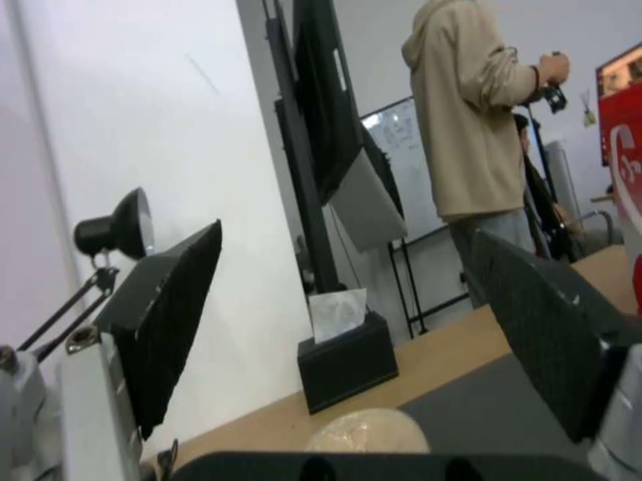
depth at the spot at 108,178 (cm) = 82
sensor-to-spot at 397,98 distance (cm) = 310
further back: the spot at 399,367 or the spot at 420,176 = spot at 420,176
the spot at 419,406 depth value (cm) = 55
